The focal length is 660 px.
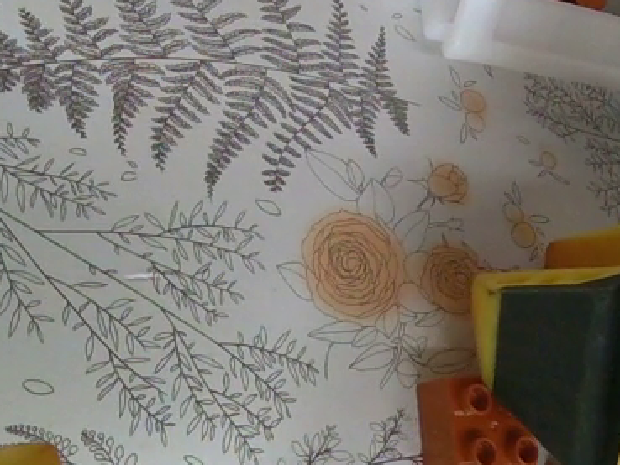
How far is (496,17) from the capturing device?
244 mm

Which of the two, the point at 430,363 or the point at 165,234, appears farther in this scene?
the point at 430,363

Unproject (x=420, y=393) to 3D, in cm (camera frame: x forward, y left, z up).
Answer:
(21.9, -3.7, -5.4)

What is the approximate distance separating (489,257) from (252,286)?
0.10 meters

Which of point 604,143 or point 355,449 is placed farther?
point 604,143

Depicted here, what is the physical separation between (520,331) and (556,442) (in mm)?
33

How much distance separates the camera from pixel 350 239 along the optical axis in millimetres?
232

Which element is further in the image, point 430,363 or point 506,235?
point 506,235

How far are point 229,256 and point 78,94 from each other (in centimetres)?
7.1

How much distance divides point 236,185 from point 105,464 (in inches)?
3.74

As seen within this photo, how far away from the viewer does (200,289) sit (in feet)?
0.67

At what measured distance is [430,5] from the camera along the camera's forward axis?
269mm

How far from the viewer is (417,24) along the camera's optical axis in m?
0.28

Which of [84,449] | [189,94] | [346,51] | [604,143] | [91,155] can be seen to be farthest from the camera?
[604,143]

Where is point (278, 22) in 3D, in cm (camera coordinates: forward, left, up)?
(25.2, 1.2, 8.1)

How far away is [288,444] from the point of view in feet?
0.66

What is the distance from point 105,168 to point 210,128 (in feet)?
0.13

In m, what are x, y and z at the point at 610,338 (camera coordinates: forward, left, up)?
(0.168, -0.079, -0.028)

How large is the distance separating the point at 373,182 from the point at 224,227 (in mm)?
62

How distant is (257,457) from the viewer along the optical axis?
0.639 ft

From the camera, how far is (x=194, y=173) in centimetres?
21.7

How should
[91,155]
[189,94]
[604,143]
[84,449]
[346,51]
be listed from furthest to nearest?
[604,143] → [346,51] → [189,94] → [91,155] → [84,449]

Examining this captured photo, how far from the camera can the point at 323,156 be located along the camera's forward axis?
0.24 metres
